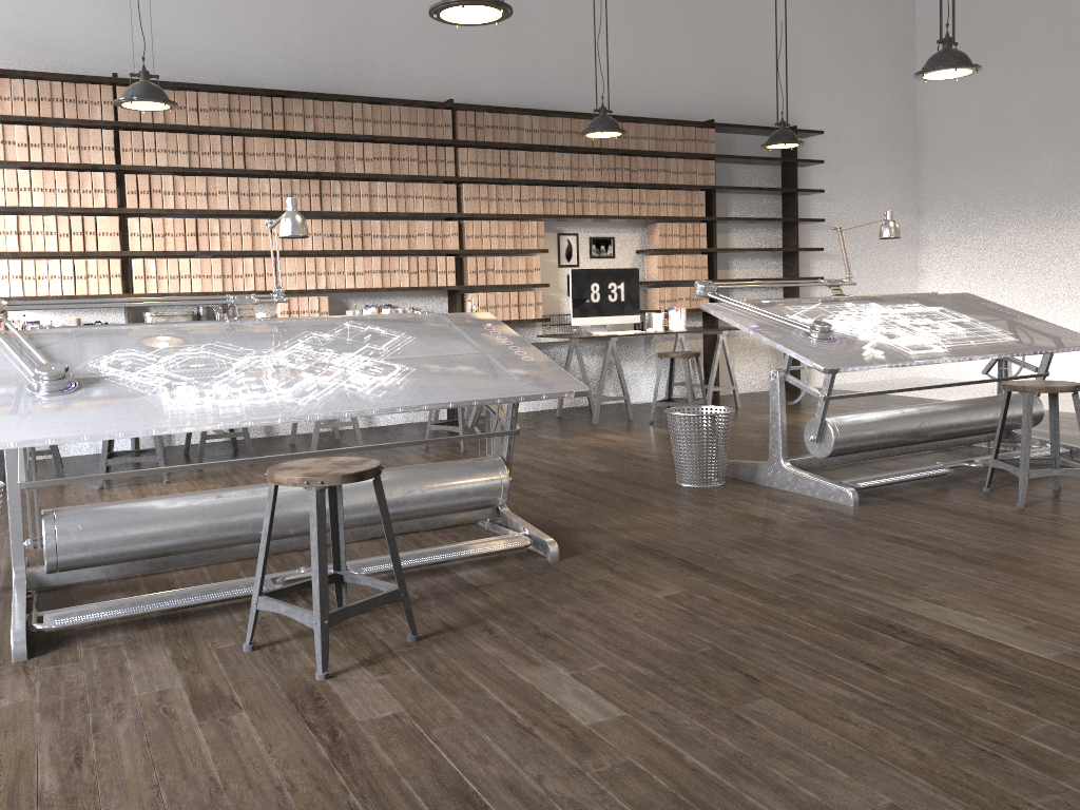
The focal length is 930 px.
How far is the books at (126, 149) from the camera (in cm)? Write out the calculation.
Edge pixels: (126, 130), (126, 165)
Real size ≈ 22.0 cm
Size in the image = 165 − 130 = 35 px
Distance from the camera = focal length × real size / size in the image = 930 × 22.0 / 35 = 584.6 cm
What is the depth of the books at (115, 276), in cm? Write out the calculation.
Edge pixels: (114, 258), (116, 294)
Real size ≈ 23.2 cm
Size in the image = √((116 − 114)² + (294 − 258)²) = 36 px
Distance from the camera = focal length × real size / size in the image = 930 × 23.2 / 36 = 599.3 cm
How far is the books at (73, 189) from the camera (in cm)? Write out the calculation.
Edge pixels: (73, 170), (75, 207)
Real size ≈ 23.4 cm
Size in the image = √((75 − 73)² + (207 − 170)²) = 37 px
Distance from the camera = focal length × real size / size in the image = 930 × 23.4 / 37 = 588.2 cm
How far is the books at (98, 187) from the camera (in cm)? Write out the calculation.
Edge pixels: (97, 172), (99, 207)
Real size ≈ 23.0 cm
Size in the image = √((99 − 97)² + (207 − 172)²) = 35 px
Distance from the camera = focal length × real size / size in the image = 930 × 23.0 / 35 = 611.1 cm
